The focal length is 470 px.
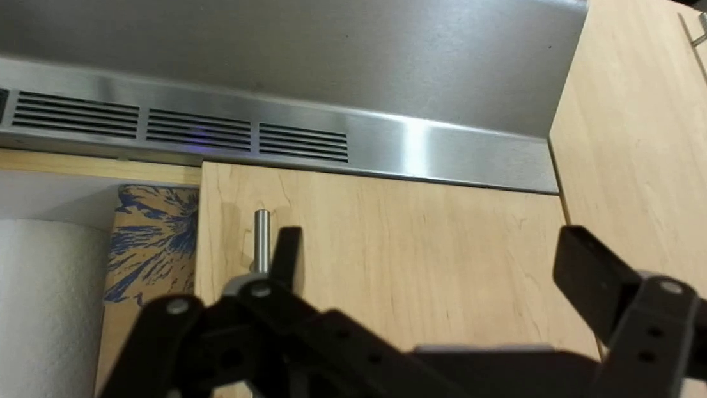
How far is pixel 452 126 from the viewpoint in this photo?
19.08 inches

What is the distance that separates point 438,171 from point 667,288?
0.345 m

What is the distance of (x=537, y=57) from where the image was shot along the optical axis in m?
0.449

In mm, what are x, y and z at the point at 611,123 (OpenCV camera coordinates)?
(324, -94, 597)

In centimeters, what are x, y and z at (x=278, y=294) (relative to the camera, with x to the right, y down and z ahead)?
(-1.8, 2.3, 11.4)

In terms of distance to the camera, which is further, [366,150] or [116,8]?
[366,150]

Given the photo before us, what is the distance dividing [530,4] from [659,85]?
14.92 inches

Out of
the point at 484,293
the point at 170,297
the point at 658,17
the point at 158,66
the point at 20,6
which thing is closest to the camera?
the point at 170,297

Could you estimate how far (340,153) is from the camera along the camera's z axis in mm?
427

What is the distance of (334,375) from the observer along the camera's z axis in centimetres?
8.3

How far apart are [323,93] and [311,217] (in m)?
0.116

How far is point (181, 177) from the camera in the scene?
0.390 m

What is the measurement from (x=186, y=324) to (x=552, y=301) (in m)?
0.429

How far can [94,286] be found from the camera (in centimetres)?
45.7

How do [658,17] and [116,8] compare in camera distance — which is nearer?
[116,8]

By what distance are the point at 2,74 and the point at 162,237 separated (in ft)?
0.541

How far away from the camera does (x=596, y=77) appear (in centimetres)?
62.0

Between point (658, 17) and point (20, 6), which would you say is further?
point (658, 17)

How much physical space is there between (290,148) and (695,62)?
683mm

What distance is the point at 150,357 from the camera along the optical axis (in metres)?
0.090

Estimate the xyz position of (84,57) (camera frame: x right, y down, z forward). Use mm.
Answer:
(-209, -109, 359)

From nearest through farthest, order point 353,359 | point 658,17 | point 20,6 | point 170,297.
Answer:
point 353,359 → point 170,297 → point 20,6 → point 658,17

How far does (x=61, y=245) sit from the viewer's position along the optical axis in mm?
445
